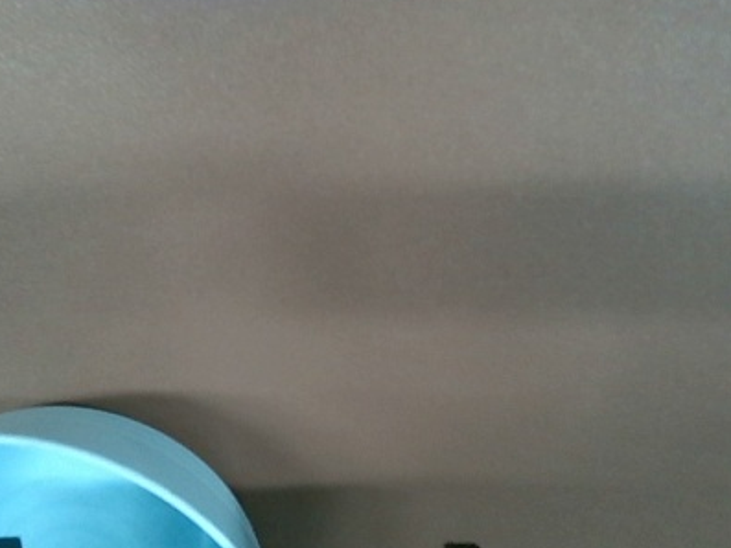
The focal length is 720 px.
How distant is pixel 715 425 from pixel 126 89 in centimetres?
16.6

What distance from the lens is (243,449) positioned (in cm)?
17.8

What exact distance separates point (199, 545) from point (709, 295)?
0.142m

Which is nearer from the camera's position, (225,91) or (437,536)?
(225,91)

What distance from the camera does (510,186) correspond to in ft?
0.565

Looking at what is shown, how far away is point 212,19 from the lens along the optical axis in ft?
0.522

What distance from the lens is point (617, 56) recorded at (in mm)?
169

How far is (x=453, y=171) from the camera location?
17.0 centimetres

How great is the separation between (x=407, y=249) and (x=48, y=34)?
0.097 meters

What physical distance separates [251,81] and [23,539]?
5.16 inches

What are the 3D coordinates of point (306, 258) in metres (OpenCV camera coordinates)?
(-0.014, -0.004, 0.171)

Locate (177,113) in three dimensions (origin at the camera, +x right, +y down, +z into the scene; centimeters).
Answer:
(-4.3, -3.7, 16.2)

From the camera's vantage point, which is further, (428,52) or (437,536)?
(437,536)

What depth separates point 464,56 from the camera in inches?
6.52

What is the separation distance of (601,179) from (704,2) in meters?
0.043

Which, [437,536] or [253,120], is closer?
[253,120]

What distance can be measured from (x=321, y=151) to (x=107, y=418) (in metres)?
0.083

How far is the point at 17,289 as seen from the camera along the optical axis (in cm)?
16.6

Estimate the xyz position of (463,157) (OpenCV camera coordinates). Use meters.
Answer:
(0.022, -0.027, 0.170)

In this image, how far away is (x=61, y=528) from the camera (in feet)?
0.578

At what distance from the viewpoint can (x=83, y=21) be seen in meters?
0.157
